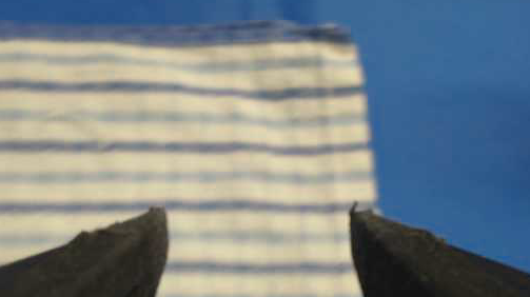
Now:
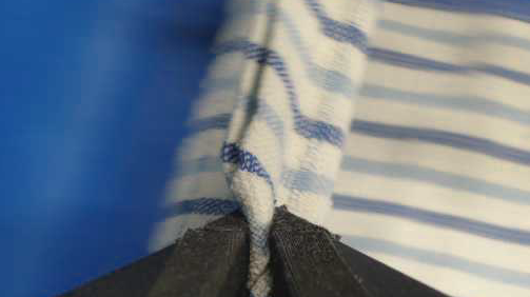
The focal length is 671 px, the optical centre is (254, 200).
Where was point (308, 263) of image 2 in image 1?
on the gripper
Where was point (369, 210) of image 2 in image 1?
out of view
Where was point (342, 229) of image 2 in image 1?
out of view
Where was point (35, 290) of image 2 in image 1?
out of view
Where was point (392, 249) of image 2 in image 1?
out of view
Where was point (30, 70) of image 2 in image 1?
out of view
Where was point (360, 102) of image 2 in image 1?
out of view
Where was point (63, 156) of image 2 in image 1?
out of view
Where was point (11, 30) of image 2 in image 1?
out of view
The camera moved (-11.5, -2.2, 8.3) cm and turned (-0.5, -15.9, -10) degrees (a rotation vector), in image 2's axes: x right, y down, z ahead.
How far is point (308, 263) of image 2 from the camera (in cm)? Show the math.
In image 1: it moves with the camera, so can't triangulate
Depth by eye ≈ 10.6 cm
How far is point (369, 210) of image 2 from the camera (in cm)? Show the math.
In image 1: out of view, so can't triangulate
Depth by eye ≈ 19.5 cm
